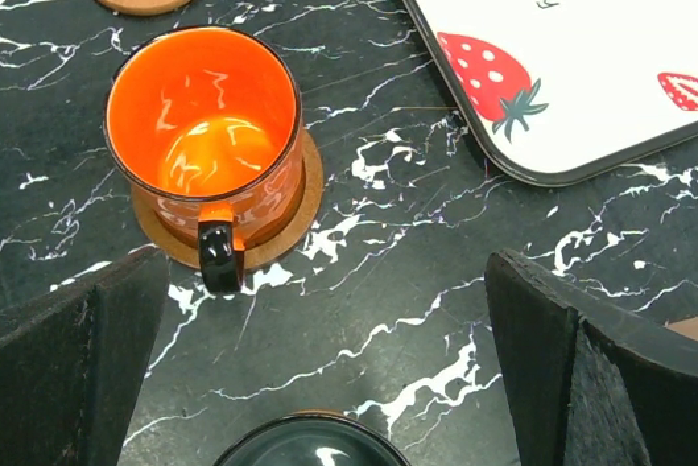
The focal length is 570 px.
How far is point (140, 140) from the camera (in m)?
0.273
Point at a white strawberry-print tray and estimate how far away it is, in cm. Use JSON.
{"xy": [618, 36], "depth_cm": 39.6}
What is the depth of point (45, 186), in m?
0.332
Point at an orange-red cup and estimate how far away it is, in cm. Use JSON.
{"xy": [202, 120], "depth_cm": 32.4}
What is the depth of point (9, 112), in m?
0.347
